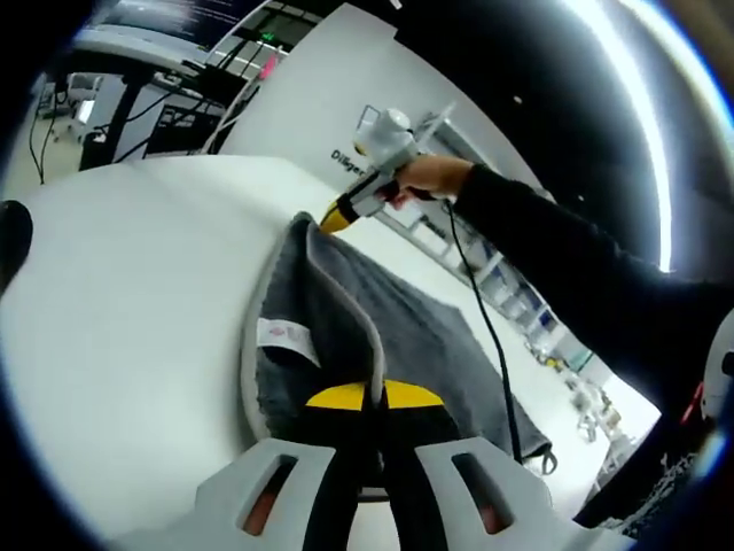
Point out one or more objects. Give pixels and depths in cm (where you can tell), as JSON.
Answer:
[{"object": "smooth white round-edged table", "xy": [127, 297]}, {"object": "towel", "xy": [389, 333], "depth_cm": 23.0}, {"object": "label", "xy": [287, 336], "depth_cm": 13.1}]

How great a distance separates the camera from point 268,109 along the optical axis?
1984mm

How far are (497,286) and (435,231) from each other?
113.5cm

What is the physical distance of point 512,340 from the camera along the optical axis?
2.817 feet

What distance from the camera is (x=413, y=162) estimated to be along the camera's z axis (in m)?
0.30

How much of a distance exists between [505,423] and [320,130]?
9.057ft

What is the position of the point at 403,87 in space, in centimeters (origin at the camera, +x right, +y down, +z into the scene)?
(36.2, -211.5, 213.6)

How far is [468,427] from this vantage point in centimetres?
16.1

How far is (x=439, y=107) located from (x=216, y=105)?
2.41 m

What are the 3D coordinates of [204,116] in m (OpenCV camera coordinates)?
(-1.460, -1.391, 1.411)

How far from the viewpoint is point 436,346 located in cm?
27.2

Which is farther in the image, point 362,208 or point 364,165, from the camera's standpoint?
point 364,165

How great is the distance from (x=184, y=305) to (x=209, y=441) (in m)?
0.08

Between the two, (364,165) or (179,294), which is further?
(364,165)

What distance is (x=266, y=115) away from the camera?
6.589 feet

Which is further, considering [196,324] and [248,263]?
[248,263]

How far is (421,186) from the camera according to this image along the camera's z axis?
1.032 ft

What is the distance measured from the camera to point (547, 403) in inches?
17.15
